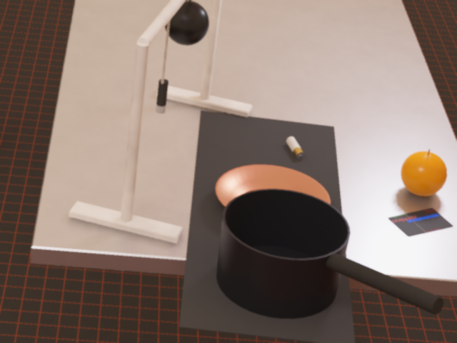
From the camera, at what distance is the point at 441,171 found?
6.263 feet

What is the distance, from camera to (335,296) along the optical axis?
5.491ft

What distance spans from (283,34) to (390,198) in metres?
0.59

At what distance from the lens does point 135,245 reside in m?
1.73

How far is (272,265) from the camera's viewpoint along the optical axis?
1583 millimetres

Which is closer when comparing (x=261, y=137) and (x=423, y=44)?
(x=261, y=137)

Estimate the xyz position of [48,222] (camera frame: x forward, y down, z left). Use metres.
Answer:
(1.754, 0.071, 0.251)

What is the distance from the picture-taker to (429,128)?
2140 millimetres

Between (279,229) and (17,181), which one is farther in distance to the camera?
(17,181)

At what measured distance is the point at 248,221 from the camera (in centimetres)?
172.7

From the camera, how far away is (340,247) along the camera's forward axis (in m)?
1.61

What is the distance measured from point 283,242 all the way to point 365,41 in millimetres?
775

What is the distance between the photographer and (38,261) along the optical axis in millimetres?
1711

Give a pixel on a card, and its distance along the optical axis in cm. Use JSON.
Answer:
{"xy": [420, 222], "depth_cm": 187.2}

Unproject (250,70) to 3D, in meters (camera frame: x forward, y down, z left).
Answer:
(2.253, -0.182, -0.040)

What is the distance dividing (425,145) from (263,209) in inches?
18.34

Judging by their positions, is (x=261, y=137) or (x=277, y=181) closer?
(x=277, y=181)

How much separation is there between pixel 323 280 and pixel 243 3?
1.02 meters
